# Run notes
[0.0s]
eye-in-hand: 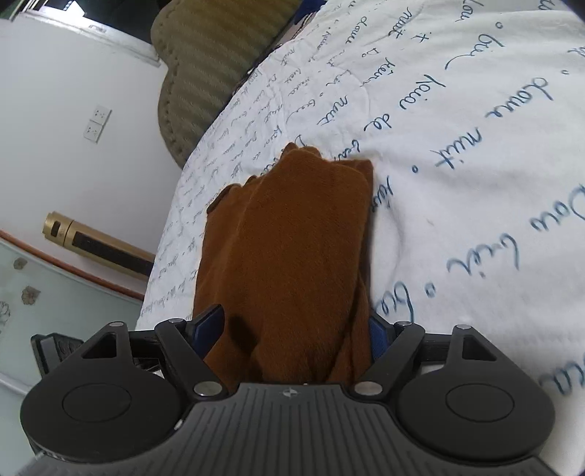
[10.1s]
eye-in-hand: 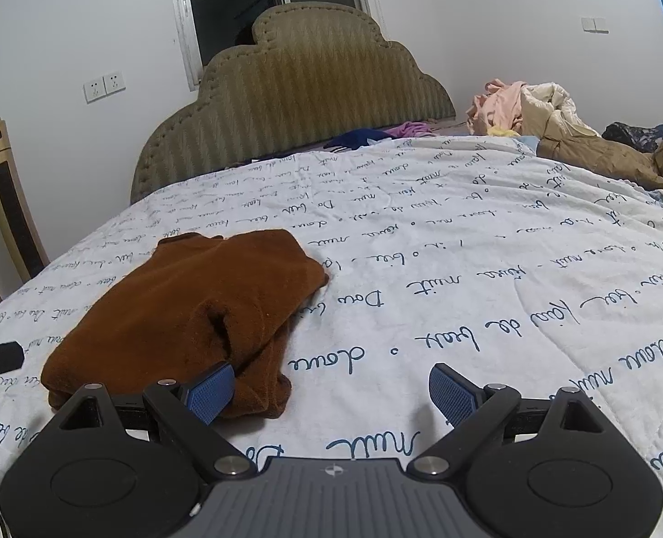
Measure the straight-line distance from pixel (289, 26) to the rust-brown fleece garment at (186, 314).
164.8 cm
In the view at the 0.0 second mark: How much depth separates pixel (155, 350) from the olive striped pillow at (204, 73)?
92.9 cm
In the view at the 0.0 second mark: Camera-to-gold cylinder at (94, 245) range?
95.3 cm
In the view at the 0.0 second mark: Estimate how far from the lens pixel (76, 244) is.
90.6 cm
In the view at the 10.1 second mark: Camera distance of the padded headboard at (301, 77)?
144.8 cm
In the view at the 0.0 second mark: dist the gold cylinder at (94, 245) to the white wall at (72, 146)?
51.5 cm
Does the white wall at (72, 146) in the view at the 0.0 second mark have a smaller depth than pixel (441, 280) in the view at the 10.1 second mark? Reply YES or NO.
NO
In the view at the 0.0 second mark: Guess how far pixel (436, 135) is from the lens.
13.8 cm
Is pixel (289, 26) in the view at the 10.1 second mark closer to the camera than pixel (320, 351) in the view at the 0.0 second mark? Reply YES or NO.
NO
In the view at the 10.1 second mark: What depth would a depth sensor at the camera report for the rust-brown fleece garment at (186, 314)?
20.6 cm
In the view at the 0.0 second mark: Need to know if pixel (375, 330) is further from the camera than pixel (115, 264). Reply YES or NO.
NO
